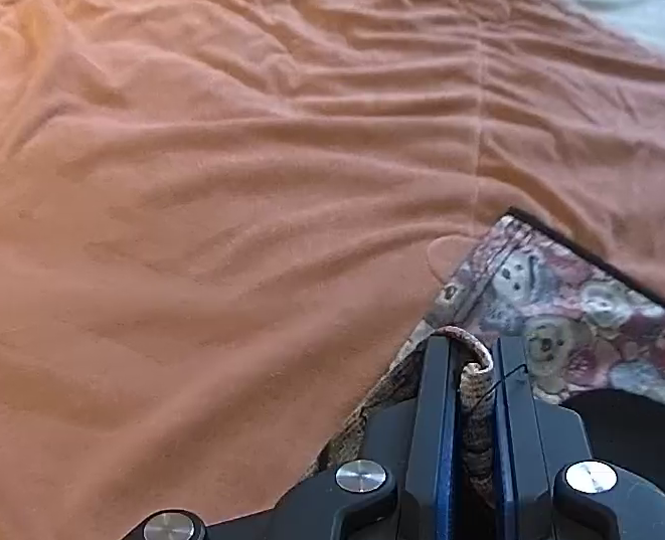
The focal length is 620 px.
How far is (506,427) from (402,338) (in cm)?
21.3

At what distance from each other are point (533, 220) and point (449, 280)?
8.0 cm

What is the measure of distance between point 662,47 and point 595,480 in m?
0.730

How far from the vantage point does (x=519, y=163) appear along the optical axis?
41.2cm

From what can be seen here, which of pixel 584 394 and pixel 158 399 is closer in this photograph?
pixel 158 399

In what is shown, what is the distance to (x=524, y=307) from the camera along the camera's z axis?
318mm

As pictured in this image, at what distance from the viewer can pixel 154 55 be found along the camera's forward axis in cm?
39.3

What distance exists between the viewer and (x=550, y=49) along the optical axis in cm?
53.3

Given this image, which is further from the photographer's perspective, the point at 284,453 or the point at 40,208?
the point at 40,208

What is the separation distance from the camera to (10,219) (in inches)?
11.43

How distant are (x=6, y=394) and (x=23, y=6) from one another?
29.9 centimetres

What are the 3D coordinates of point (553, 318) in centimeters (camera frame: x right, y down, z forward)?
(11.8, 2.8, 31.7)

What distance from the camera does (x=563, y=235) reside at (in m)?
0.356

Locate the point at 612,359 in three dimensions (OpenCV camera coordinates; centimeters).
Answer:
(15.4, 5.4, 31.7)

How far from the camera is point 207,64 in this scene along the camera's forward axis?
40.8 centimetres

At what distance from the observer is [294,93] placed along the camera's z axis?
16.04 inches

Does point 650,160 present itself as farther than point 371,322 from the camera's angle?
Yes
